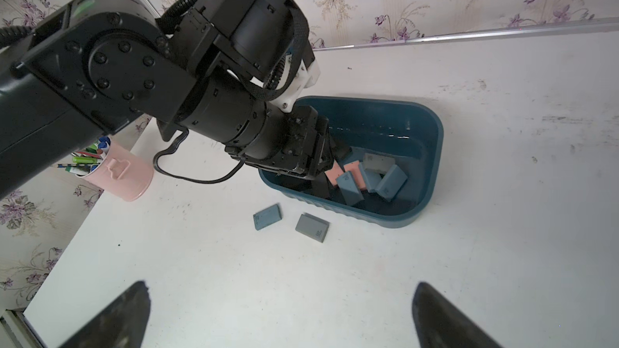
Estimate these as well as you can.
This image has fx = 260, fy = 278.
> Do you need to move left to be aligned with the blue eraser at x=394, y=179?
no
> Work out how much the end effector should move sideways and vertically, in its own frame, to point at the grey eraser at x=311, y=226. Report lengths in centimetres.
Right: 5.0 cm, then down: 18.3 cm.
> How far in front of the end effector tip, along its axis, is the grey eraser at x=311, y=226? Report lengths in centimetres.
23.9 cm.
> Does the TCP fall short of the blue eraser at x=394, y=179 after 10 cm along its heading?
yes
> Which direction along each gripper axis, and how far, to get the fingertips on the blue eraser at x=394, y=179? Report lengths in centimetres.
Right: 16.3 cm, then down: 11.2 cm, then forward: 24.8 cm.
